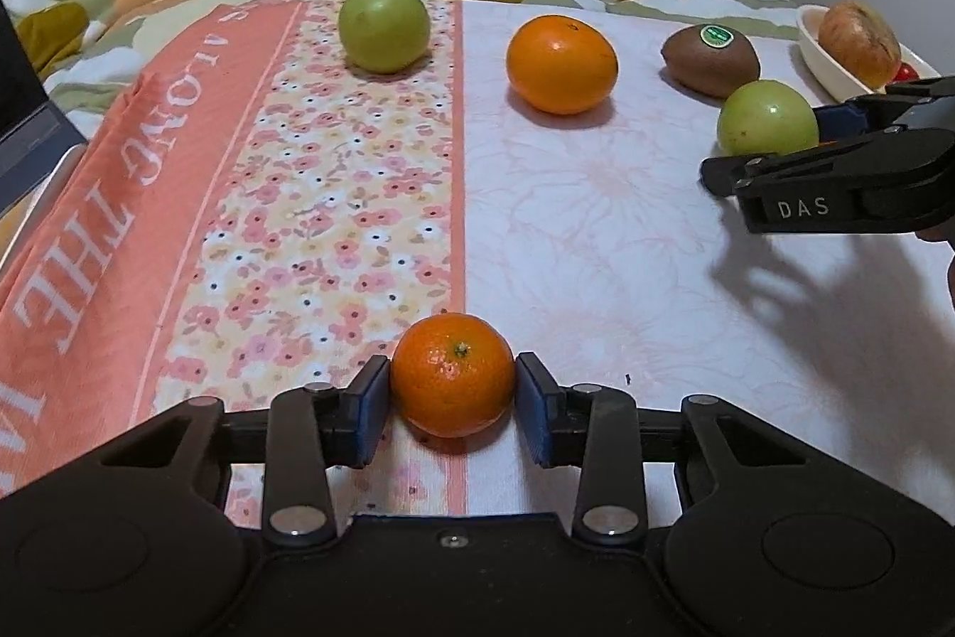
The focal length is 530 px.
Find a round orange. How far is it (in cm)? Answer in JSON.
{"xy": [452, 369], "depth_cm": 13.6}
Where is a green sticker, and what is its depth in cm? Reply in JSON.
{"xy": [713, 35], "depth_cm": 26.8}
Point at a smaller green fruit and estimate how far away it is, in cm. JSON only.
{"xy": [764, 116], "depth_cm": 21.3}
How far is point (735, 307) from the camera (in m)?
0.193
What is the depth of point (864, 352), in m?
0.177
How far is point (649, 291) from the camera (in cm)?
19.7
